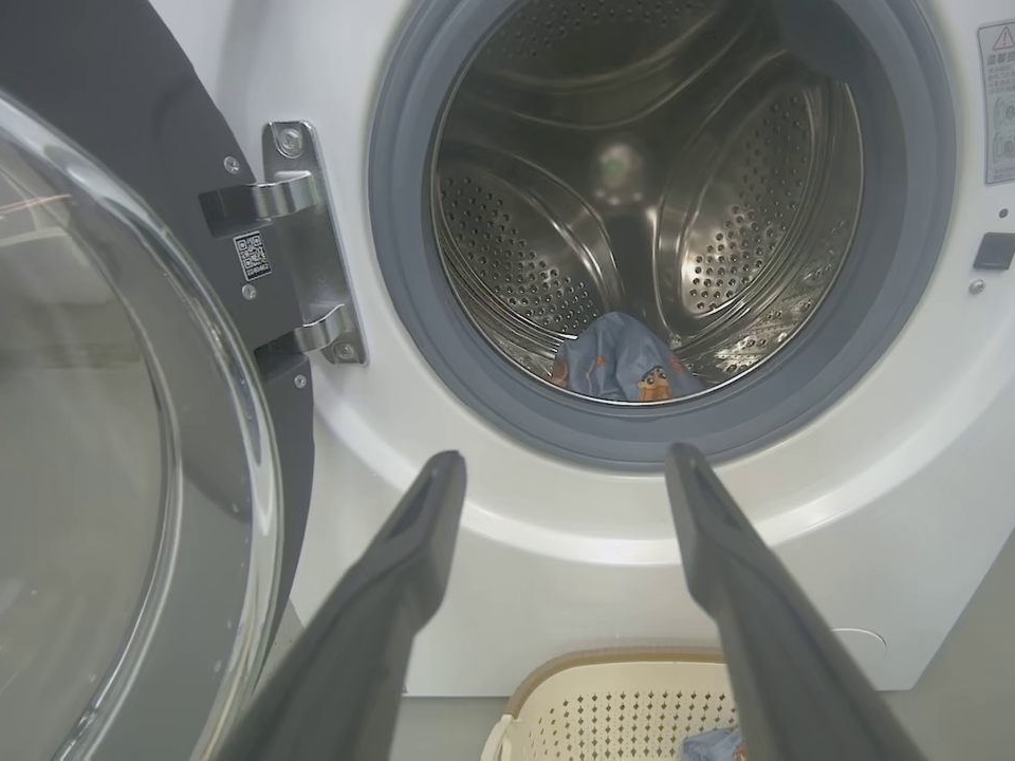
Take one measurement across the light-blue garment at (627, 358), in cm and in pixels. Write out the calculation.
Actual size: about 12.9 cm
Opposite edges: (561, 345), (685, 370)
Size in pixels = sqrt((685 - 561)^2 + (370 - 345)^2) = 126 px
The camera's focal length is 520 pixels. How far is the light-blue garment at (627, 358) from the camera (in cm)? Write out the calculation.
Depth = focal length * actual size / size in pixels = 520 * 12.9 / 126 = 53.2 cm
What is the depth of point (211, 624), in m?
0.182
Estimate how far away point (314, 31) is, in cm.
24.7
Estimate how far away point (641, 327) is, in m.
0.548
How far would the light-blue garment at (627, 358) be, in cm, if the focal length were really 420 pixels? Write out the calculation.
Depth = focal length * actual size / size in pixels = 420 * 12.9 / 126 = 43.0 cm
